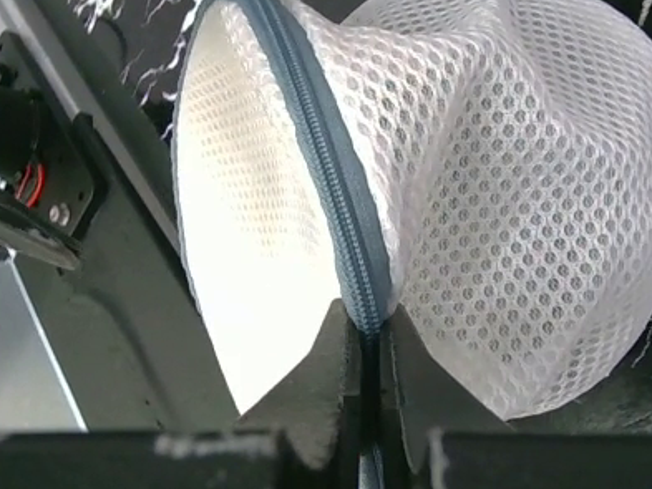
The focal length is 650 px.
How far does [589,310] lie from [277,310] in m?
0.091

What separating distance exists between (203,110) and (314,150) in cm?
11.0

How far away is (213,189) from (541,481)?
8.08 inches

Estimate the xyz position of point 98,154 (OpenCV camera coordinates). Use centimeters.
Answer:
(-14.6, -5.8, 43.0)

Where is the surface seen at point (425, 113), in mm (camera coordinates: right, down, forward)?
(20, -26, 127)

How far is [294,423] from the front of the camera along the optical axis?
81mm

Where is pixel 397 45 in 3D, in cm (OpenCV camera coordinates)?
(1.4, -4.0, 13.0)

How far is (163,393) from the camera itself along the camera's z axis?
36.8 centimetres

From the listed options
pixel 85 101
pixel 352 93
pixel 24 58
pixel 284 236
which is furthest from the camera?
pixel 24 58

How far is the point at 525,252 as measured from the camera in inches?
5.70

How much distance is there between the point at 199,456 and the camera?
0.034m

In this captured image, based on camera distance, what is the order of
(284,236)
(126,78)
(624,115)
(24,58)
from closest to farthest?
(624,115)
(284,236)
(126,78)
(24,58)

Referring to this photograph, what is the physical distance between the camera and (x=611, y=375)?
0.218 meters

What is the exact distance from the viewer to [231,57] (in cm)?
19.4

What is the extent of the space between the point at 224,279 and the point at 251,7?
0.351 feet

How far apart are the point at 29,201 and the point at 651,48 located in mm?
418

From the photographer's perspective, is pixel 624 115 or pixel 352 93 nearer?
pixel 352 93

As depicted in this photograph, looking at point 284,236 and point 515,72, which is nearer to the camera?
point 515,72

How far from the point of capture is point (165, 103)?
39.3cm

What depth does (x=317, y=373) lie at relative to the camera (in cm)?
9.9

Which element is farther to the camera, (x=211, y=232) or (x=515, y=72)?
(x=211, y=232)

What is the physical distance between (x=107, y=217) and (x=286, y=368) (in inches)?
10.42

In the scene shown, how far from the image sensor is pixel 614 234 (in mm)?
148
